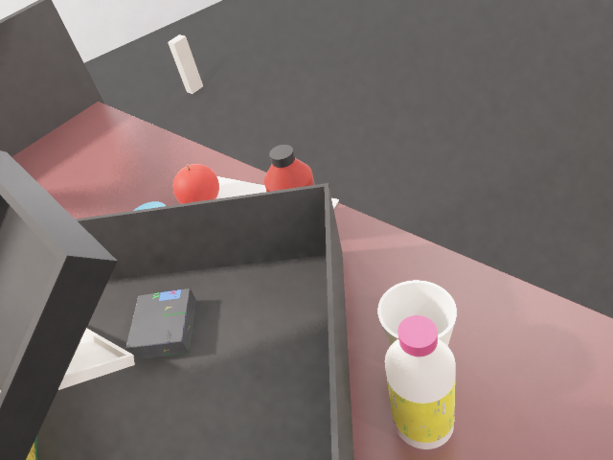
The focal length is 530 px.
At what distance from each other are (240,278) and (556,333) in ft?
1.216

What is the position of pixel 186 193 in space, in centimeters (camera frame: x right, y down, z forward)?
(-17.8, -5.5, 76.9)

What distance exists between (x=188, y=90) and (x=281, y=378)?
248.9 cm

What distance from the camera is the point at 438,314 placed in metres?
0.557

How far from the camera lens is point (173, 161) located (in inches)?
36.45

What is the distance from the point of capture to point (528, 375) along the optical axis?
54.1cm

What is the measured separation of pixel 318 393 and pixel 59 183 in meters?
0.661

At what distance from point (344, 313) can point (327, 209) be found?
0.122 m

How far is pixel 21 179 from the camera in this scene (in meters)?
0.467

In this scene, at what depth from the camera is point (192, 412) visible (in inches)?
22.39

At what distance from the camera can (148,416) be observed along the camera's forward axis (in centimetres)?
57.4

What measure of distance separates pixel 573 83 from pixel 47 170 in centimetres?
207.2

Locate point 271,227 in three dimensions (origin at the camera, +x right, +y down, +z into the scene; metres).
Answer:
(-0.044, -0.003, 0.662)

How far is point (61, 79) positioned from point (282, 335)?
79.8 cm

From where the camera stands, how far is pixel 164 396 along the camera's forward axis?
589mm

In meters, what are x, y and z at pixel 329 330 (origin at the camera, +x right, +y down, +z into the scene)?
(0.021, 0.089, 0.474)

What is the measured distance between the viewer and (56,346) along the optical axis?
40.1cm

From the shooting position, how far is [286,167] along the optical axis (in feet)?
2.142
